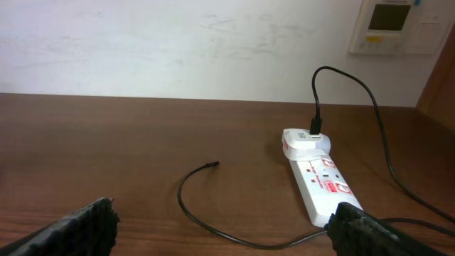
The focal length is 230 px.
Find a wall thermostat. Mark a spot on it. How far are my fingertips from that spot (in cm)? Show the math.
Where the fingertips would meet: pixel (224, 212), depth ≈ 9.5 cm
Wall thermostat: pixel (387, 20), depth ≈ 51.7 cm
Ahead = object depth - fingertip depth = 51.7 - 9.5 = 42.2 cm
Right of the fingertips ≈ 36.8 cm
Down from the fingertips ≈ -27.7 cm
Straight-line distance = √(ahead² + right² + down²) = √(42.2² + 36.8² + (-27.7)²) = 62.5 cm
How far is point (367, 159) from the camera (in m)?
0.418
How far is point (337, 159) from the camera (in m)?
0.414
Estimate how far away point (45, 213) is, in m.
0.289
